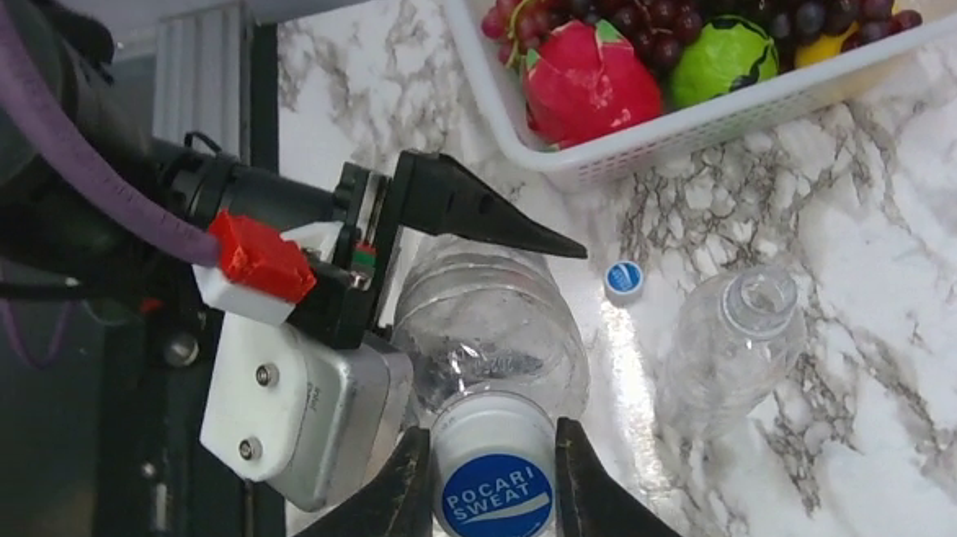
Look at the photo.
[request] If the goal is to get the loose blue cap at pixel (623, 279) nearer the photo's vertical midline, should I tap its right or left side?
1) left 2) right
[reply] 2
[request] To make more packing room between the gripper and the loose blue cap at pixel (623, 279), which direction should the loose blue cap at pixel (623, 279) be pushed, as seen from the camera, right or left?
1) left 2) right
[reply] 2
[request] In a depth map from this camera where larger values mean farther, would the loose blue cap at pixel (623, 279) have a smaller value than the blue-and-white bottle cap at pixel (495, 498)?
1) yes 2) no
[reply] 2
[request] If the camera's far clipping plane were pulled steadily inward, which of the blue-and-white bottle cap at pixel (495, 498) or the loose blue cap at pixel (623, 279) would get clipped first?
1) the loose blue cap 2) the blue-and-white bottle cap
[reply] 1
